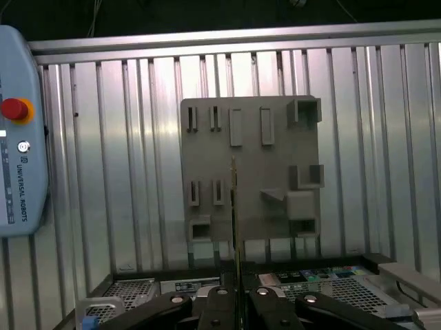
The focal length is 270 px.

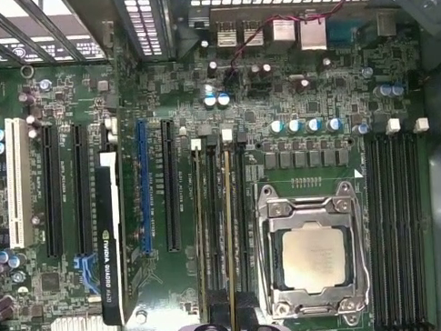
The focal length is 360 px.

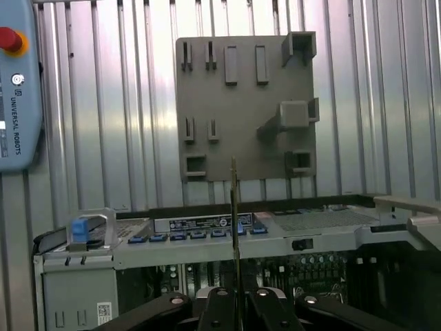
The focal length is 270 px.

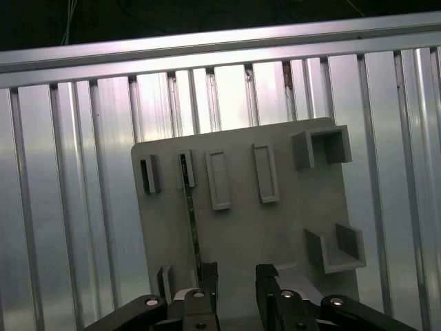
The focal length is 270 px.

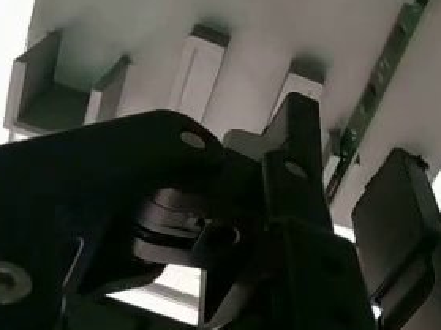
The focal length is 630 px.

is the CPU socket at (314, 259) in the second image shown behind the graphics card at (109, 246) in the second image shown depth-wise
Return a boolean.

True

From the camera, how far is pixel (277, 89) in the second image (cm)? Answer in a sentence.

It's roughly 25.9 centimeters from the lens.

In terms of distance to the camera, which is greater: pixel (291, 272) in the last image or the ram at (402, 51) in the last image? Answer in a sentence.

The farther one is the ram at (402, 51) in the last image.

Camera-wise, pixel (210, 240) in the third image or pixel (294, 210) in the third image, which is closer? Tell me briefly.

Pixel (210, 240) in the third image.

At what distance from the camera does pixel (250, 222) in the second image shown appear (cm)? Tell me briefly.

25.4 centimeters or so.

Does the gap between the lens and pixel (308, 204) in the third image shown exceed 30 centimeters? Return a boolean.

True

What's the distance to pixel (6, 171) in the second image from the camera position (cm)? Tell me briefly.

About 23.9 centimeters.

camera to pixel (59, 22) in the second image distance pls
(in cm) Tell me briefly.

18.6 centimeters from the camera.

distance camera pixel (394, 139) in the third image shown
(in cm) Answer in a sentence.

Pixel (394, 139) in the third image shown sits about 42.6 centimeters away.

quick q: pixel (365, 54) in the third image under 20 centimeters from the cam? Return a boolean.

False

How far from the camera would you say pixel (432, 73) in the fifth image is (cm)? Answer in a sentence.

It's 28.2 centimeters away.

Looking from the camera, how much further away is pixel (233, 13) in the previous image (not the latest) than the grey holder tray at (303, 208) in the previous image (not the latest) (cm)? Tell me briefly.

by 80.9 centimeters

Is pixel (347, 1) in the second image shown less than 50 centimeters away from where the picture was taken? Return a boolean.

True

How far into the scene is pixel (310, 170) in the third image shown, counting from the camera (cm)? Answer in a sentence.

The depth is 37.8 centimeters.

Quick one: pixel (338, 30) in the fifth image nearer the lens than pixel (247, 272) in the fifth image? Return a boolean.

False

